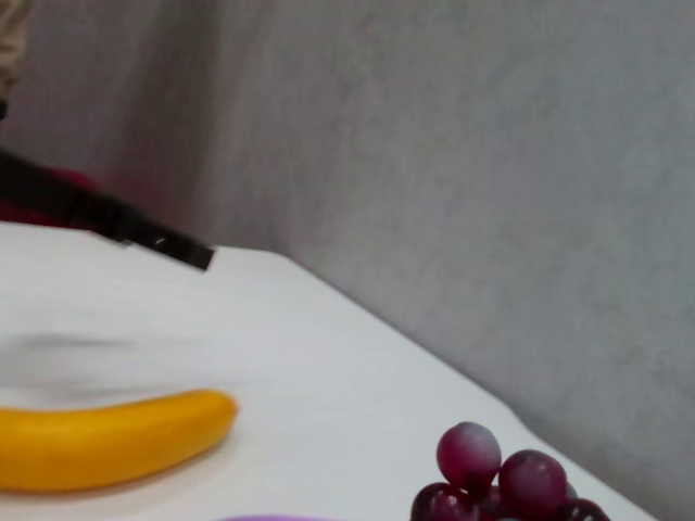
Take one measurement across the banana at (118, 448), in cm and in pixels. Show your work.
True size ~ 4.1 cm
Edge pixels: (115, 406), (122, 482)
Size in pixels = sqrt((122 - 115)**2 + (482 - 406)**2) = 76 px
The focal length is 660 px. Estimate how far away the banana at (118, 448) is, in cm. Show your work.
Distance = focal length * true size / size in pixels = 660 * 4.1 / 76 = 35.6 cm
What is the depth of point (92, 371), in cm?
47.3
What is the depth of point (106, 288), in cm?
63.4
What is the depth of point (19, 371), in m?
0.442
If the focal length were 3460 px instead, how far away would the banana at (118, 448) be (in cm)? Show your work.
Distance = focal length * true size / size in pixels = 3460 * 4.1 / 76 = 186.7 cm
